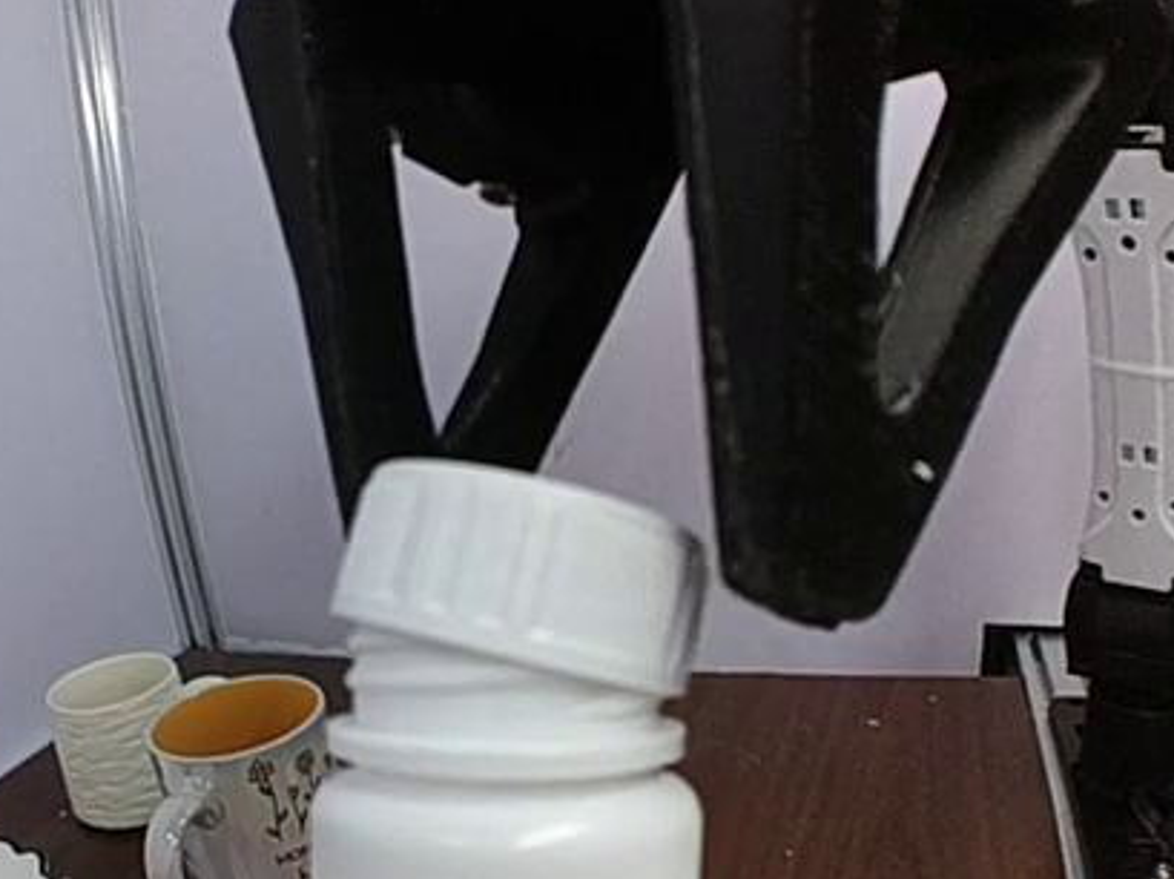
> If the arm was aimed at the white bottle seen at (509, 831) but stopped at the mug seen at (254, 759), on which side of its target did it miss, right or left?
Left
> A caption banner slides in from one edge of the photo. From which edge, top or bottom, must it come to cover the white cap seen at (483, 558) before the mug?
Top
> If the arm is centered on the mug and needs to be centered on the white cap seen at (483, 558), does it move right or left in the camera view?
Right
